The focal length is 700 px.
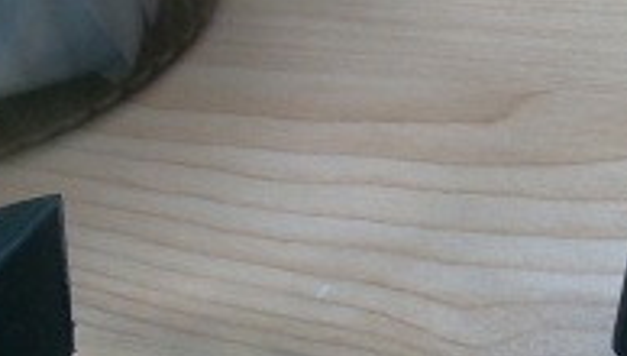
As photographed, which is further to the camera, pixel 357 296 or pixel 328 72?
pixel 328 72

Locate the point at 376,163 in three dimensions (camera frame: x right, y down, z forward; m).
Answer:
(0.014, -0.003, 0.166)

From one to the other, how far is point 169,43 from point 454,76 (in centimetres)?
7.8

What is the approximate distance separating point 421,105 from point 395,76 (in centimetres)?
1.3

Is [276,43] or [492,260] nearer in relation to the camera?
[492,260]

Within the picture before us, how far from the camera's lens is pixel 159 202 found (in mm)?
163

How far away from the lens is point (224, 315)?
140mm

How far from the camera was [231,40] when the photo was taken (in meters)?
0.20

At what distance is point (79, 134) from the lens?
0.18m

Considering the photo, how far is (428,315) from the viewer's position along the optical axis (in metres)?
0.14

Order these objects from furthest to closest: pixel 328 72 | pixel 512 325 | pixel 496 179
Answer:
pixel 328 72, pixel 496 179, pixel 512 325

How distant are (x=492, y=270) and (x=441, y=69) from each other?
6.6 cm

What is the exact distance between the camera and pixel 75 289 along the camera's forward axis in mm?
147

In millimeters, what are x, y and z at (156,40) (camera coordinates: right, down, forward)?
(-42, -37, 189)

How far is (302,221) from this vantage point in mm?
155

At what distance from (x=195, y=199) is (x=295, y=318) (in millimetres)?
41

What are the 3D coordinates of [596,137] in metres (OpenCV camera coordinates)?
(0.065, -0.009, 0.166)

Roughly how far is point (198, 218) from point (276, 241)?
0.064ft

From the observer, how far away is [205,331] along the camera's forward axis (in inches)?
5.41

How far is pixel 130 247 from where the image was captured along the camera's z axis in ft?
0.51

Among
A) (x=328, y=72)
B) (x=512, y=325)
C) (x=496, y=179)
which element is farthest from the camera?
(x=328, y=72)

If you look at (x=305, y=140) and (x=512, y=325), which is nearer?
(x=512, y=325)

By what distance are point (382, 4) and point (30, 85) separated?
0.338ft
